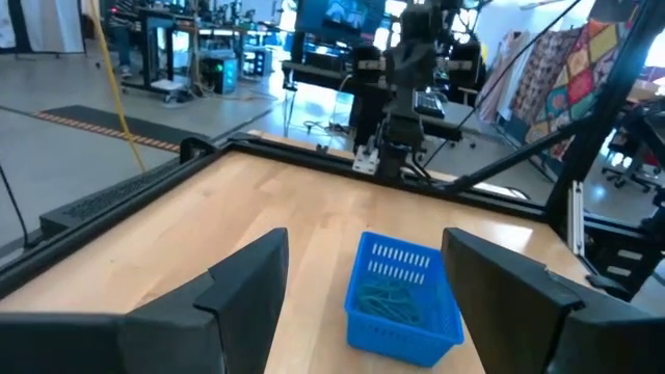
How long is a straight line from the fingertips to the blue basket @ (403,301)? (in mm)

318 millimeters

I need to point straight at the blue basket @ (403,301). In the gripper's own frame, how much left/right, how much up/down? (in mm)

right by 70 millimeters; down by 205 millimeters

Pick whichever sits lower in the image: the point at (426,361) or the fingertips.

the point at (426,361)

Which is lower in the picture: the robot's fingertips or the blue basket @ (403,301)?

the blue basket @ (403,301)

